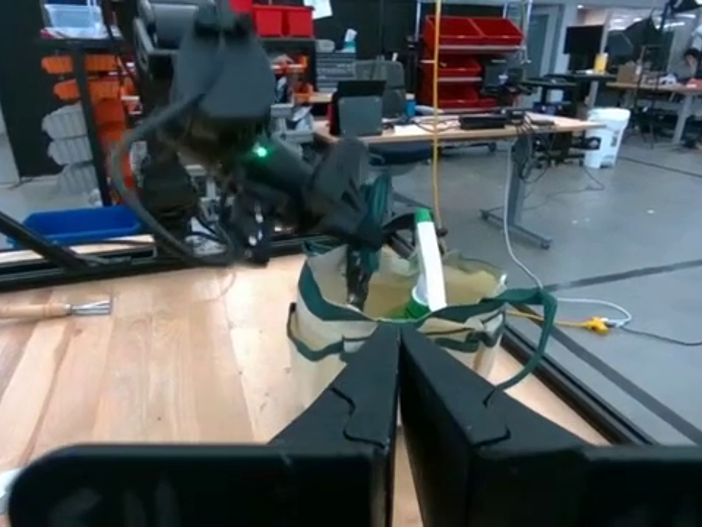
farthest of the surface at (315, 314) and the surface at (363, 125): the surface at (363, 125)
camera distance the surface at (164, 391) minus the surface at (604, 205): -3.32 m
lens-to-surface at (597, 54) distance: 4.83 m
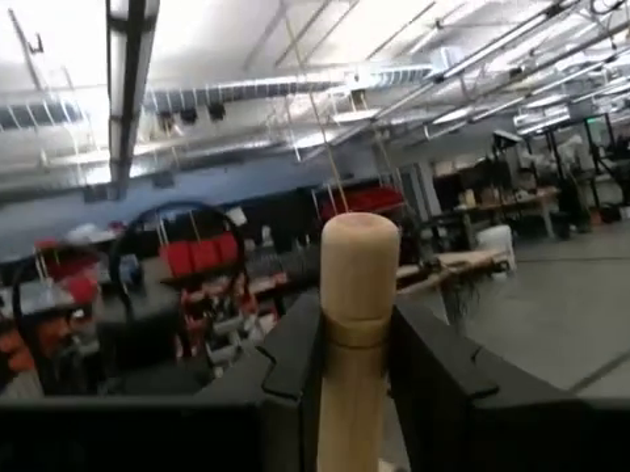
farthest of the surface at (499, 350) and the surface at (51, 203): the surface at (51, 203)
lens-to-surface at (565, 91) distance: 5.50 m
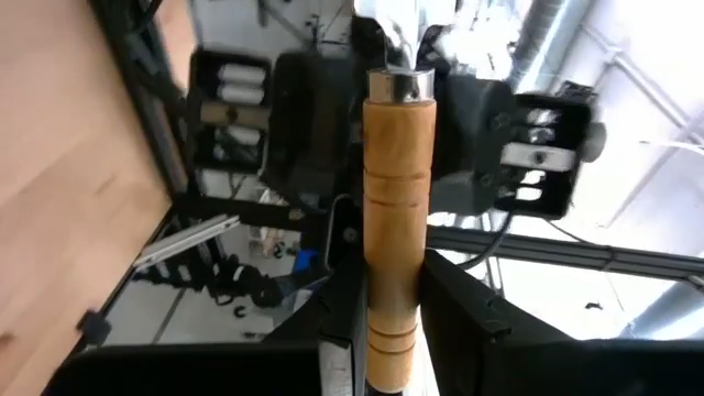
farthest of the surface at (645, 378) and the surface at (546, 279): the surface at (546, 279)
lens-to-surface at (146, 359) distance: 0.04 m
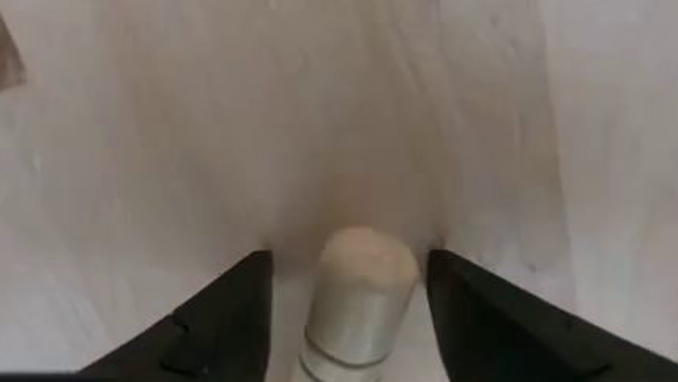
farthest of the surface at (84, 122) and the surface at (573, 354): the surface at (84, 122)
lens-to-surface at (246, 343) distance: 0.08 m
